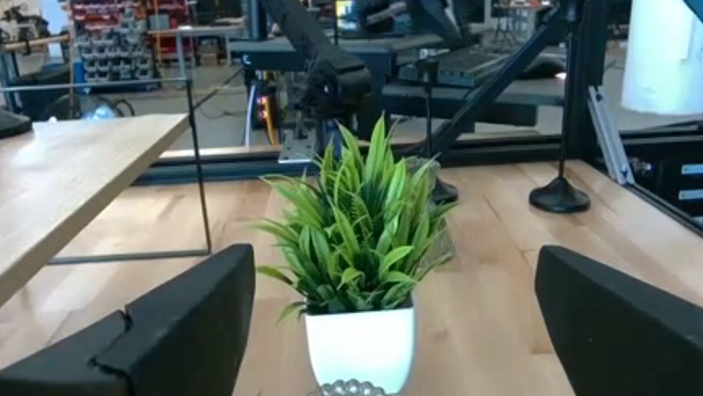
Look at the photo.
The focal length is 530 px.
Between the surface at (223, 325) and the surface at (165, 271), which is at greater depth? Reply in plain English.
Given the surface at (223, 325) and the surface at (165, 271), the farther one from the lens is the surface at (165, 271).
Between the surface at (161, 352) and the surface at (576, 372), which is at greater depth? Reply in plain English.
Given the surface at (161, 352) and the surface at (576, 372), the farther one from the lens is the surface at (576, 372).
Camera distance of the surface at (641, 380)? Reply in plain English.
By my estimate, the surface at (641, 380) is 3.0 inches from the camera.
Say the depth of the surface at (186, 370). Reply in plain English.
By my estimate, the surface at (186, 370) is 2.9 inches from the camera.
